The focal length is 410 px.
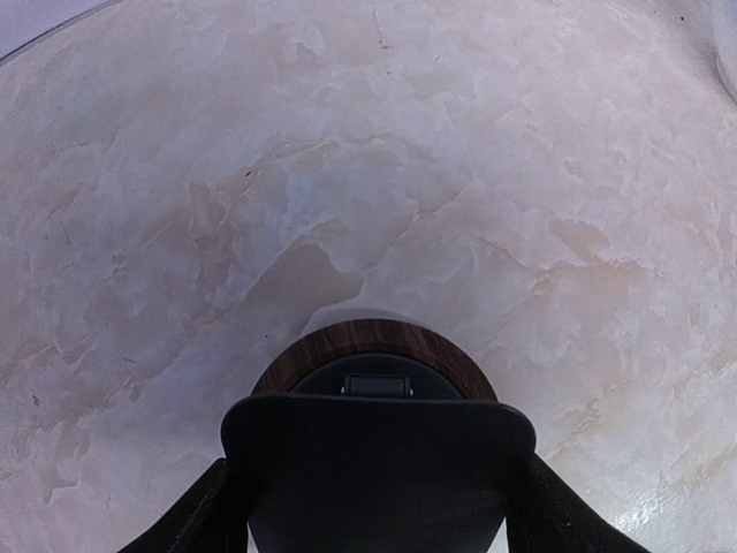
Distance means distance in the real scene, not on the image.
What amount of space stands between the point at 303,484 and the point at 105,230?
0.135m

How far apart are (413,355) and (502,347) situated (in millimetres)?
35

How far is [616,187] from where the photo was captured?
0.155 meters

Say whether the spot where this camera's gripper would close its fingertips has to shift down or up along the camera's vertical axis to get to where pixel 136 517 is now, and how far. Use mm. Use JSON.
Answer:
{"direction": "down", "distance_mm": 48}

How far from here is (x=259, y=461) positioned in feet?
0.258

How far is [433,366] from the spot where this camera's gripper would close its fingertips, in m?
0.047

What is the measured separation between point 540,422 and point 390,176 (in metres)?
0.110

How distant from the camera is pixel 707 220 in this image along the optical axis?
0.506 feet

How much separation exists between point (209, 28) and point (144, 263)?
12.0 centimetres

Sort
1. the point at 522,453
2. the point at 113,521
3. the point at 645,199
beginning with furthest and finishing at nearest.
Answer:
the point at 645,199
the point at 113,521
the point at 522,453

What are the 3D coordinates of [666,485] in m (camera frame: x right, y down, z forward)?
(0.134, 0.094, 0.133)

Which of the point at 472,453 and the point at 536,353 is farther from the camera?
the point at 536,353

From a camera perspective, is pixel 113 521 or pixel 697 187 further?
pixel 697 187

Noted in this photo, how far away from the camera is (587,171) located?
0.156 m

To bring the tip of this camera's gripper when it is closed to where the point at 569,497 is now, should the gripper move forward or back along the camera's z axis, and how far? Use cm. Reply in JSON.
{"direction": "back", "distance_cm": 2.7}

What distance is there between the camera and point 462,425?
0.242ft

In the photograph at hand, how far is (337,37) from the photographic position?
164 mm

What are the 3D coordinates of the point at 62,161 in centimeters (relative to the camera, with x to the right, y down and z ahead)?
(-14.8, -5.6, 15.2)

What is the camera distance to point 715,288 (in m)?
0.149

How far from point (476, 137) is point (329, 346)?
0.101m

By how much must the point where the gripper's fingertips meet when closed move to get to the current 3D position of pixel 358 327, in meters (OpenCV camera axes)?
(-0.005, -0.033, 0.045)

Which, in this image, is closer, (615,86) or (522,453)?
(522,453)

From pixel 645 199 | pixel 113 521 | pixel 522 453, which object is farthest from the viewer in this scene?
pixel 645 199

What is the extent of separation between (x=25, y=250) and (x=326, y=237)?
0.484 ft

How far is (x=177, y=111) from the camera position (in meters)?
0.157

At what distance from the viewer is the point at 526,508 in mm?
79

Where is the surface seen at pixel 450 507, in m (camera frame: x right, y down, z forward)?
(0.018, 0.052, 0.081)
